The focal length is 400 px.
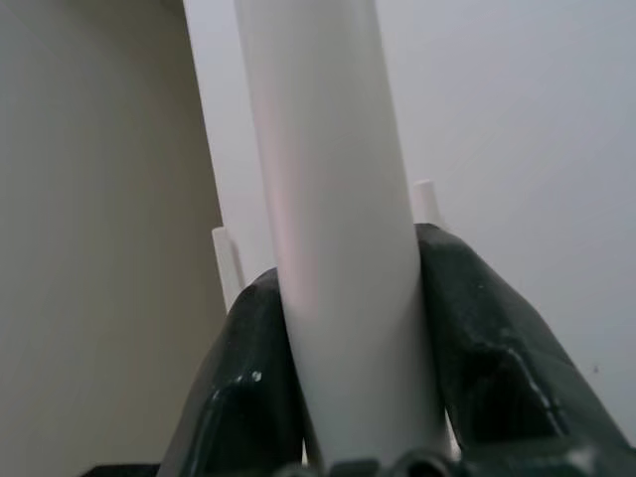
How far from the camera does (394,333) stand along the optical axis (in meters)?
0.068

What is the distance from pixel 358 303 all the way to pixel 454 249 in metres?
0.020

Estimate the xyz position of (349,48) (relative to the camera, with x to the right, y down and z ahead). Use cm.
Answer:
(0.5, -3.2, 6.9)

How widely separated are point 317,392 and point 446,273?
30 mm

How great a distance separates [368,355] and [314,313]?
11mm

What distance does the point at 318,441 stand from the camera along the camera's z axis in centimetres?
6.9

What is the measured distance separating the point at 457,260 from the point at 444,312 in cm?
1.0

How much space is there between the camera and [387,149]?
0.072 metres

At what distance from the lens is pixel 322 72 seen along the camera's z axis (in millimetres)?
68

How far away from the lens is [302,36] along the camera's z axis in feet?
0.223

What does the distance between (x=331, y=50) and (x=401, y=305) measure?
4.5 centimetres

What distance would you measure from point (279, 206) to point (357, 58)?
2.9cm

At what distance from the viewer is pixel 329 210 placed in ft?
0.221

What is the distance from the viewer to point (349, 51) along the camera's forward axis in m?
0.069

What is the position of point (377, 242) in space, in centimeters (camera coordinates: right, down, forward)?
(1.0, 0.1, 6.8)

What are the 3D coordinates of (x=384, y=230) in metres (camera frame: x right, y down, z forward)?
(0.011, -0.001, 0.069)

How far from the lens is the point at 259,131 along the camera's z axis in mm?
74

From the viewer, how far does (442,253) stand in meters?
0.071
